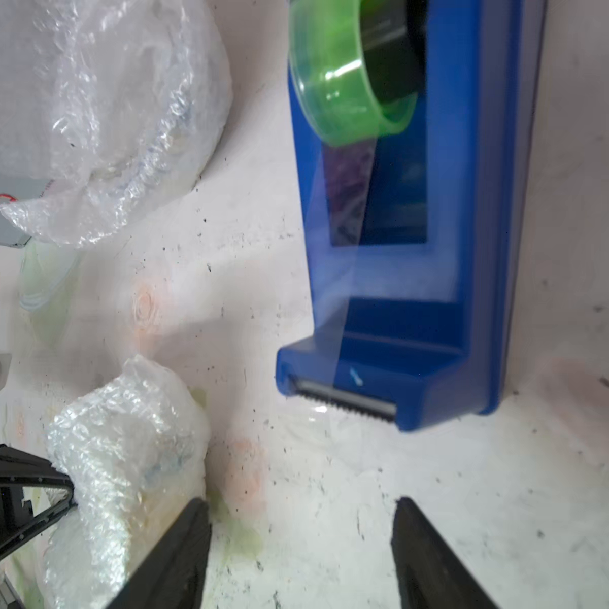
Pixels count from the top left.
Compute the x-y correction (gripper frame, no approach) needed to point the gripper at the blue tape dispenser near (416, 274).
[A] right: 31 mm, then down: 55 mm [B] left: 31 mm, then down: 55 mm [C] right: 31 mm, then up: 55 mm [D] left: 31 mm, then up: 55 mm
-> C
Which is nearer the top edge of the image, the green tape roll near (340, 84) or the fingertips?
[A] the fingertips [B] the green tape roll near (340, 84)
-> B
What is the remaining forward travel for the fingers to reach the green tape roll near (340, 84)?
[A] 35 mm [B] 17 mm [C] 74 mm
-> A
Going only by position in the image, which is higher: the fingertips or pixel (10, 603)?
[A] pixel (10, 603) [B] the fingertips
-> B
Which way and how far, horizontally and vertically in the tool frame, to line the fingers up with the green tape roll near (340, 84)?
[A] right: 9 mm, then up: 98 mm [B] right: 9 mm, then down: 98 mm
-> A
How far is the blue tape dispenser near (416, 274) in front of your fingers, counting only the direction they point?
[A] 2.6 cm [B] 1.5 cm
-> A
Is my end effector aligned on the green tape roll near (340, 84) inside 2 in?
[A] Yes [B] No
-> B
